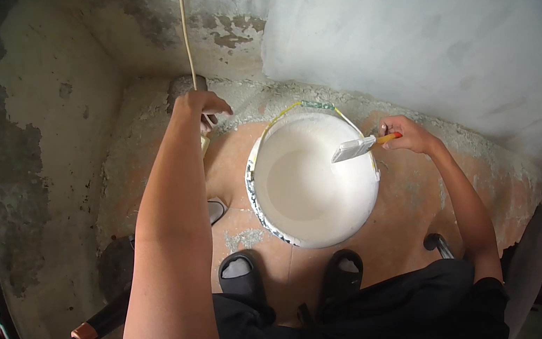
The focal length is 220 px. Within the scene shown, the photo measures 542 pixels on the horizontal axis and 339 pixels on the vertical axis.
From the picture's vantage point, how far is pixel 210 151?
25.03 inches

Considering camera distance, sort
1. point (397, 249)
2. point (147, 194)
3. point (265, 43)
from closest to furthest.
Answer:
1. point (147, 194)
2. point (265, 43)
3. point (397, 249)

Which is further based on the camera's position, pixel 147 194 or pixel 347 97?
pixel 347 97

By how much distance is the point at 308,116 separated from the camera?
461 mm

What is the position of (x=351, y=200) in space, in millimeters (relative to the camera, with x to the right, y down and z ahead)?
(202, 78, 512)

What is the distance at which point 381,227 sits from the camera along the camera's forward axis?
0.637 m

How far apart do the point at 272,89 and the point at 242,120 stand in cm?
14.4

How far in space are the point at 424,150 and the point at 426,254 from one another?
0.559 m

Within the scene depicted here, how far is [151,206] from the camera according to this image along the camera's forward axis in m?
0.170

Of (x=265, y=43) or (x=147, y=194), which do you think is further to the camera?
(x=265, y=43)

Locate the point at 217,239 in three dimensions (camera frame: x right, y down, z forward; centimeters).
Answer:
(-15.9, 20.5, 59.5)

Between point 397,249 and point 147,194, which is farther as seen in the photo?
point 397,249

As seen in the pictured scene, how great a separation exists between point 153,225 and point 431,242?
85.2 centimetres

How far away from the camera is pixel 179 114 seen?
0.287 meters

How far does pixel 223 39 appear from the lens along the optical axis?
477mm

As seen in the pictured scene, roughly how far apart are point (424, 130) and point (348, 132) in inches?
6.97

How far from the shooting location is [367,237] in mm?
626

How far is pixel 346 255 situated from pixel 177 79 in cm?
78.0

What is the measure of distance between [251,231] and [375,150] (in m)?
0.483

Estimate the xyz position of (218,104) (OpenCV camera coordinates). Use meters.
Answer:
(-0.101, -0.124, 0.392)

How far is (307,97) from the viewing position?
0.687 metres

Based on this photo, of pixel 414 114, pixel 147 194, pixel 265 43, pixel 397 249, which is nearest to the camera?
pixel 147 194

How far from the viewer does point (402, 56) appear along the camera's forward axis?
0.440 m
